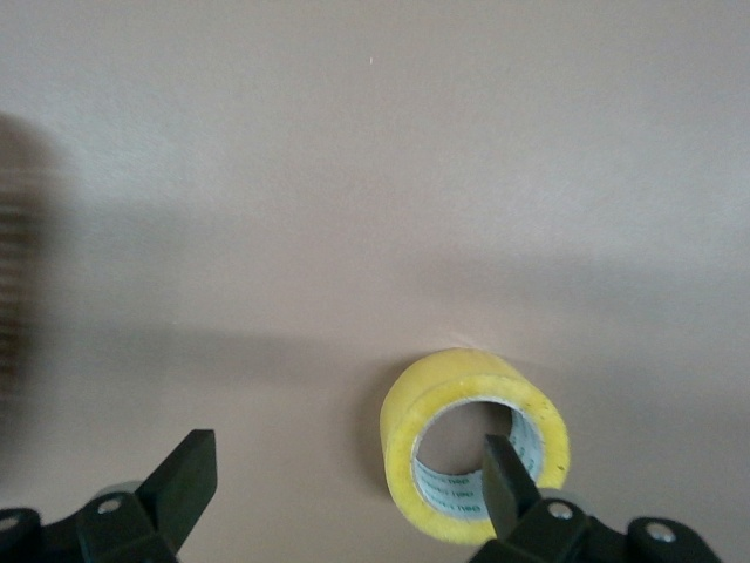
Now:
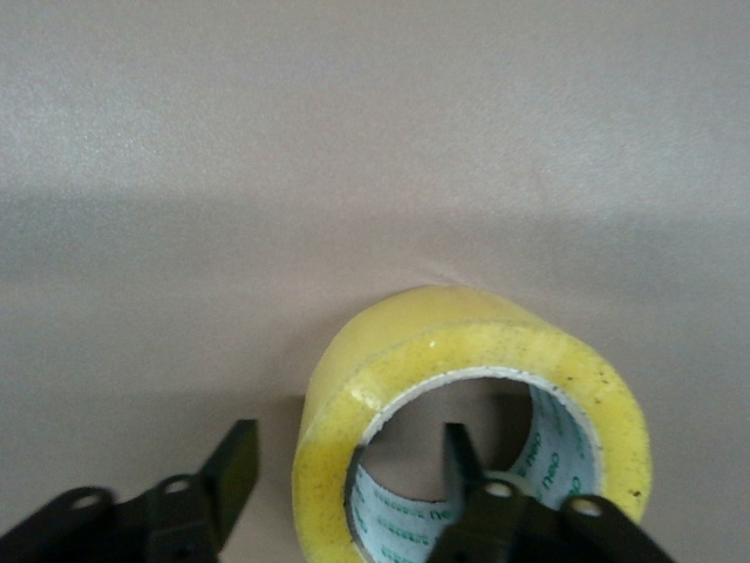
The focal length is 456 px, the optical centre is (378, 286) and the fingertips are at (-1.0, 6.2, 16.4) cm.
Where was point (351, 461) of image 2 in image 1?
[412, 455]
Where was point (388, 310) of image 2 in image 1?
[433, 363]
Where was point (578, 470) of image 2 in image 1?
[533, 455]
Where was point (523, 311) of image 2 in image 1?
[508, 368]
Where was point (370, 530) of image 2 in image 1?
[430, 492]
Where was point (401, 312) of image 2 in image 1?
[441, 365]
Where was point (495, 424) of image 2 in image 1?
[491, 421]
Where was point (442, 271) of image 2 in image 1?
[465, 340]
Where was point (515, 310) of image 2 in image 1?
[503, 367]
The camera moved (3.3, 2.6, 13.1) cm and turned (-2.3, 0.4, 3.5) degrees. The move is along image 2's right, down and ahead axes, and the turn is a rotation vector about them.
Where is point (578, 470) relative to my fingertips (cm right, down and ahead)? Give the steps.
Same point in image 1: (533, 455)
Lens distortion: small
With the camera's turn undone = (533, 455) rotated by (2.3, -0.4, -3.5) degrees = (537, 425)
Disparity in y = 425 - 470 = -45 px
Pixels from centre = 425 - 286 = 139 px
Depth = (focal length · move down - pixels from centre · move ahead) / disparity = (456 · 2.6 - 139 · 13.1) / (-45) = (1185.6 - 1820.9) / (-45) = -635.3 / (-45) = 14.1 cm
Right of the camera = (x - centre x) · depth / focal length = (578 - 378) · 14.1 / 456 = 6.2 cm
Down from the camera = (y - centre y) · depth / focal length = (470 - 286) · 14.1 / 456 = 5.7 cm
From the fingertips = (right, down, depth) - fingertips = (6.2, 5.7, 14.1) - (-1.0, 6.2, 16.4) = (7.2, -0.5, -2.3) cm
Between the fingers? no
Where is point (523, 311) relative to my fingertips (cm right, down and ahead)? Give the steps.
Same point in image 1: (508, 368)
Lens distortion: small
With the camera's turn undone = (508, 368) rotated by (2.3, -0.4, -3.5) degrees = (508, 341)
Disparity in y = 341 - 311 = 30 px
Pixels from centre = 341 - 286 = 55 px
Depth = (focal length · move down - pixels from centre · move ahead) / disparity = (456 · 2.6 - 55 · 13.1) / 30 = (1185.6 - 720.5) / 30 = 465.1 / 30 = 15.5 cm
Right of the camera = (x - centre x) · depth / focal length = (523 - 378) · 15.5 / 456 = 4.9 cm
Down from the camera = (y - centre y) · depth / focal length = (311 - 286) · 15.5 / 456 = 0.8 cm
From the fingertips = (right, down, depth) - fingertips = (4.9, 0.8, 15.5) - (-1.0, 6.2, 16.4) = (5.9, -5.4, -0.9) cm
Between the fingers? no
